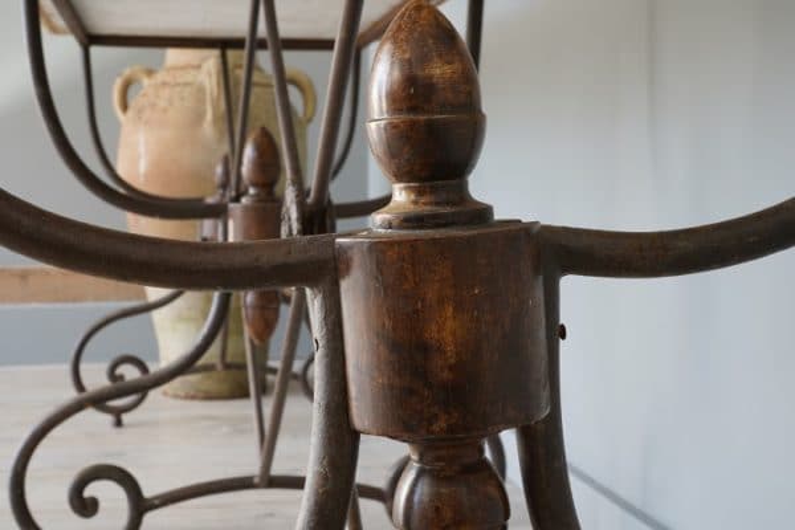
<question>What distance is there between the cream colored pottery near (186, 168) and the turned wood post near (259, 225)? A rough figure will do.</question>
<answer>0.9 meters</answer>
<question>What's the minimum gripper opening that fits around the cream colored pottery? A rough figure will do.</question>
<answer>0.3 meters</answer>
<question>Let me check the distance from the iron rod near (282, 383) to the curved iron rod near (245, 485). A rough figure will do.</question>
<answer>0.4 meters</answer>
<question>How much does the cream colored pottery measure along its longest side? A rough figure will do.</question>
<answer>0.6 meters</answer>
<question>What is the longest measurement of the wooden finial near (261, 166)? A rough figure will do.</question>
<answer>0.1 meters</answer>
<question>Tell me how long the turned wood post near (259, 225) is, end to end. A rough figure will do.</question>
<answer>0.3 meters</answer>
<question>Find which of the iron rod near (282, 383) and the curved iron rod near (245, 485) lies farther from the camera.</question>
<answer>the curved iron rod</answer>
